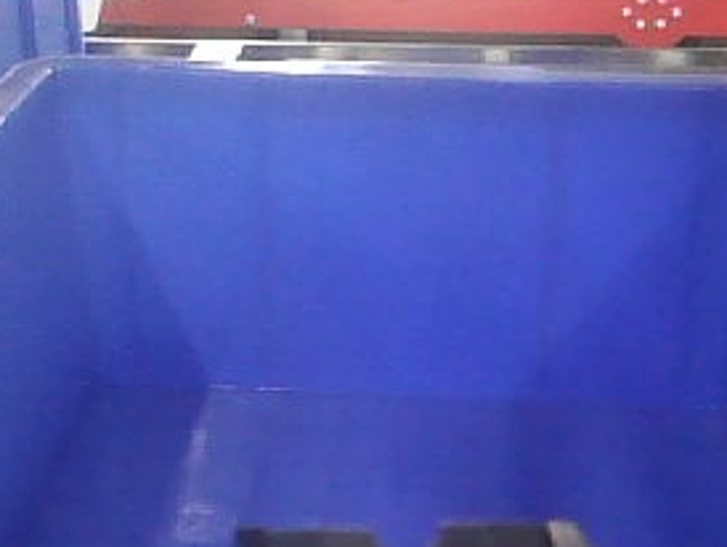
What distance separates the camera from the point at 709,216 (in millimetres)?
613

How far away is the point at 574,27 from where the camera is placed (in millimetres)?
2400

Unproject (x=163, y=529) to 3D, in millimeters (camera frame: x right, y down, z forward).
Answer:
(-86, 110, 570)

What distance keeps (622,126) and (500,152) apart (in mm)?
57

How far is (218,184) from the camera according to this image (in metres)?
0.62

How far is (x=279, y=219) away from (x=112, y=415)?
12.7 cm

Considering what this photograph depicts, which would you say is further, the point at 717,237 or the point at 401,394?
the point at 401,394

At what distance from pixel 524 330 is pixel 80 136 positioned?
23.1 centimetres

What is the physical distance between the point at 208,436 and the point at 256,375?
47mm

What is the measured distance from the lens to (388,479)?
60.1 cm

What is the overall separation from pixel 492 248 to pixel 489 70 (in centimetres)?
8.5

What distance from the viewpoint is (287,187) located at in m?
0.62

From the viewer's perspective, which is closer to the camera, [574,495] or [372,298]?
[574,495]

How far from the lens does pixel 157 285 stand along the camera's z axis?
25.38 inches

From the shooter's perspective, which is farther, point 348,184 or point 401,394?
point 401,394

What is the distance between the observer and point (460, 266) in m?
0.63

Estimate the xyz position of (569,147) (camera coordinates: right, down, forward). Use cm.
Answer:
(9.5, -5.8, 60.4)

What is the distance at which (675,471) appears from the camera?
0.60 metres

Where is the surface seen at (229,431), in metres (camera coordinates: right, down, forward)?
(-0.065, 0.076, 0.634)

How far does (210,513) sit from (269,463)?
0.04 meters

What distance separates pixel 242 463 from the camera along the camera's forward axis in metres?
0.61
